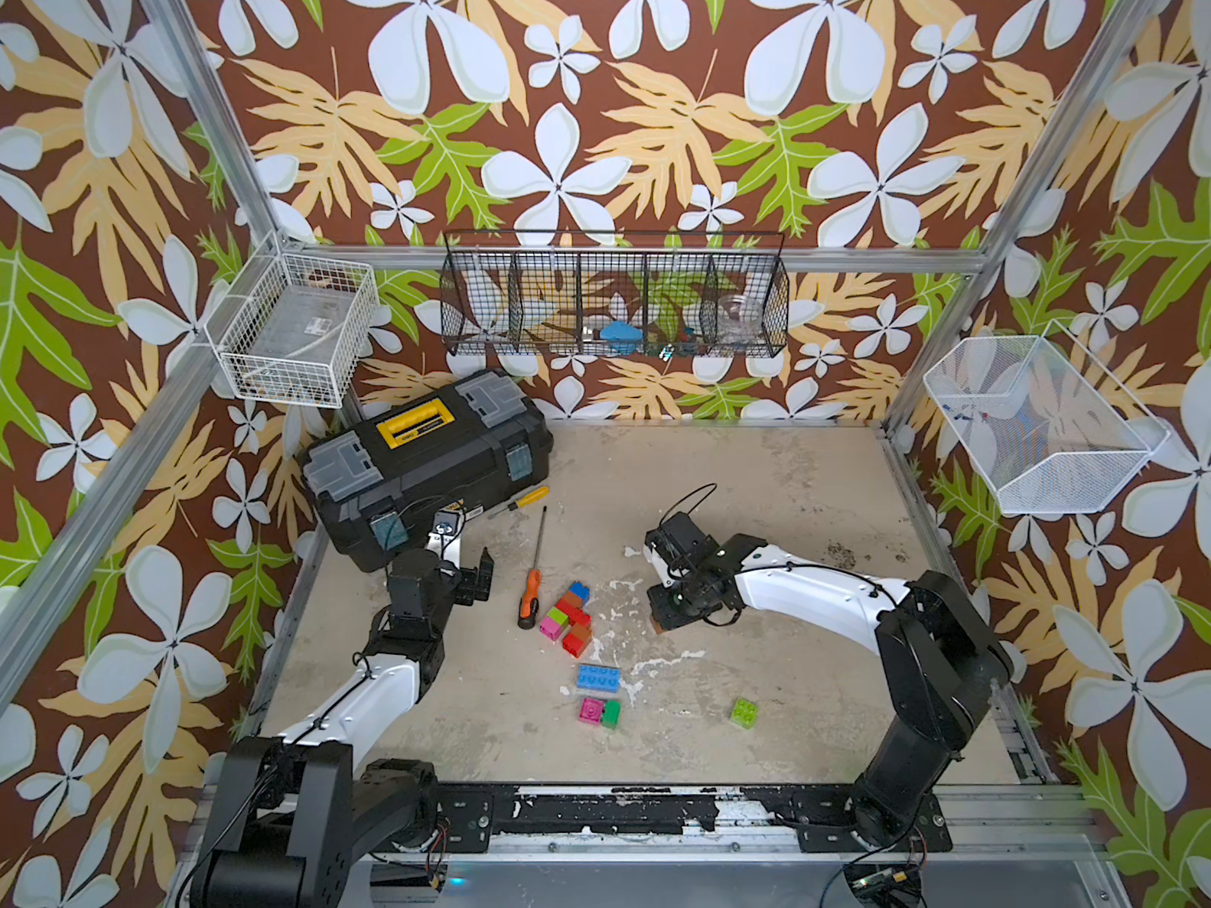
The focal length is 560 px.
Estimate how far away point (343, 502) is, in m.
0.878
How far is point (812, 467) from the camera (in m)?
1.164
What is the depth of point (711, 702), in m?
0.863
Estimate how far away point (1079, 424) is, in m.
0.776
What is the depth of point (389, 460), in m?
0.935
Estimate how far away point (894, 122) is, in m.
0.803
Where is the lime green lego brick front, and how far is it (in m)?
(745, 714), 0.837 m
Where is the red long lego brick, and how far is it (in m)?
(575, 614), 0.923 m
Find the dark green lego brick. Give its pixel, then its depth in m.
(613, 708), 0.840 m
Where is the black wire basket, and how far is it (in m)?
(616, 294), 1.018 m
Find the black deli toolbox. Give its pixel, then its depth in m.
(395, 479), 0.903 m
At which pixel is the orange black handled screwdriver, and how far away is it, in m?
(528, 607), 0.928 m
